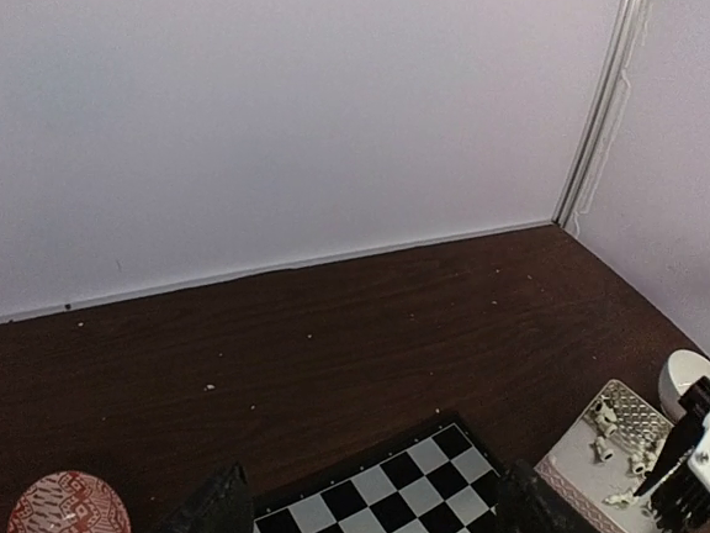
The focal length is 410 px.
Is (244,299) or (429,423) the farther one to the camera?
(244,299)

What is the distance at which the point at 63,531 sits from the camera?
25.2 cm

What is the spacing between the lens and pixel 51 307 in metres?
0.495

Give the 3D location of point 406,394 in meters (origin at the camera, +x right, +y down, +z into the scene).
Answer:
(0.057, 0.143, 0.448)

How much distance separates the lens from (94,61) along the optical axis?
1.187ft

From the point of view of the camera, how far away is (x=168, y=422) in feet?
1.248

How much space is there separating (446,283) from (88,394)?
1.680ft

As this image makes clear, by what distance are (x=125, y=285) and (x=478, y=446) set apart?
1.659ft

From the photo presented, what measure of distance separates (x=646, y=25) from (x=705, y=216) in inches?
15.21

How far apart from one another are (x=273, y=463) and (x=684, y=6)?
95.5 centimetres

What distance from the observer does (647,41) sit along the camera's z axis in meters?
0.582

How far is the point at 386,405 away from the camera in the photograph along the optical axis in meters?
0.433

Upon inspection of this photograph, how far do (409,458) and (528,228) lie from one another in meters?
0.587

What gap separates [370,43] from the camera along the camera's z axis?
19.31 inches

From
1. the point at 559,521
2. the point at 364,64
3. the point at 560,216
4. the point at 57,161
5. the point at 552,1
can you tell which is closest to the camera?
the point at 559,521

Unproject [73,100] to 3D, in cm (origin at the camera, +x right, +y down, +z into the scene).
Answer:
(-32.2, -18.8, 37.4)

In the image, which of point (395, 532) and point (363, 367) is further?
point (363, 367)

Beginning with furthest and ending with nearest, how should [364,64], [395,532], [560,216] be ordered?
[560,216], [364,64], [395,532]

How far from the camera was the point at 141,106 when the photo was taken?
0.418m

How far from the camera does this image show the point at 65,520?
10.20 inches

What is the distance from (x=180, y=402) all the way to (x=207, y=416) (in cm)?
3.6

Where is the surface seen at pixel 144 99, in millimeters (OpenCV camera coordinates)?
(-245, -193, 415)
